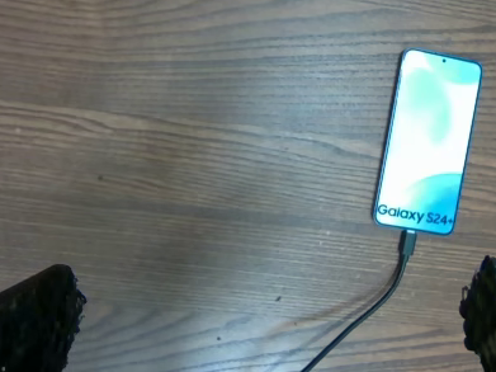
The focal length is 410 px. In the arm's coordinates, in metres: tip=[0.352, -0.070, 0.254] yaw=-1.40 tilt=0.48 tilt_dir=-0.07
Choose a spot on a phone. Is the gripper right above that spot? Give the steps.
Phone: pixel (438, 78)
Where the gripper would land: (241, 184)
Error right in the image ≈ 0.172 m
Error up in the image ≈ 0.094 m
Image right, in the arm's axes = (cos(yaw), sin(yaw)) = (cos(-1.40), sin(-1.40)) = (0.170, -0.985)
Image up, in the arm's axes = (-sin(yaw), cos(yaw)) = (0.985, 0.170)
Move = error right * image right + error up * image up = 0.172 * (0.170, -0.985) + 0.094 * (0.985, 0.170) = (0.122, -0.153) m
Goal = tip + move = (0.352, -0.070) + (0.122, -0.153) = (0.474, -0.223) m
Distance to move = sqrt(0.122^2 + (-0.153)^2) = 0.196 m
Lined up (within 0.02 m)? 0.196 >= 0.02, so no
